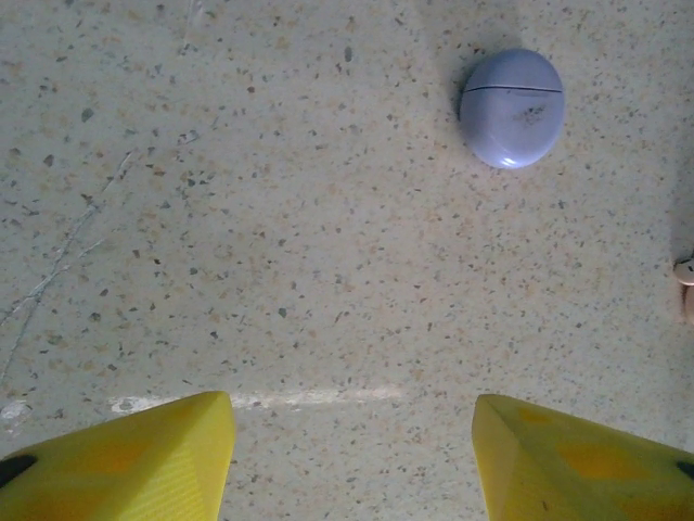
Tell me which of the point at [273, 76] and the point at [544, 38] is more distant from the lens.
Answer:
the point at [544, 38]
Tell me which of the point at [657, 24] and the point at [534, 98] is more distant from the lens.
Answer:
the point at [657, 24]
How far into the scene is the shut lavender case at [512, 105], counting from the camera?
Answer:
17.3 cm
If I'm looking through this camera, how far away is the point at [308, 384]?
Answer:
18.4 cm
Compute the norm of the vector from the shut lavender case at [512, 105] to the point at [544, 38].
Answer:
5.5 cm
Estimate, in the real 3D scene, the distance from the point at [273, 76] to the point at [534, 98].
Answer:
10.7 cm
